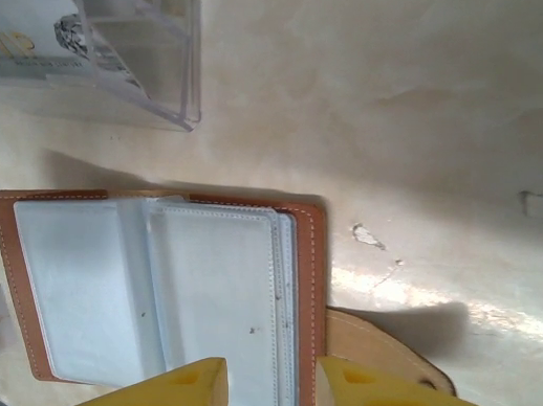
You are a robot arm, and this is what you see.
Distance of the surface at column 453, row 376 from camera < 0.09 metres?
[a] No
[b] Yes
[a]

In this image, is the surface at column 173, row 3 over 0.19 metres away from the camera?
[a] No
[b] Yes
[a]

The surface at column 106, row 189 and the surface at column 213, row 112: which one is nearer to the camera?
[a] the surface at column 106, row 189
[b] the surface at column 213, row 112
[b]

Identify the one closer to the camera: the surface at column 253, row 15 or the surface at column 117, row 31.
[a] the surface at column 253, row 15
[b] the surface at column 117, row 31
[a]

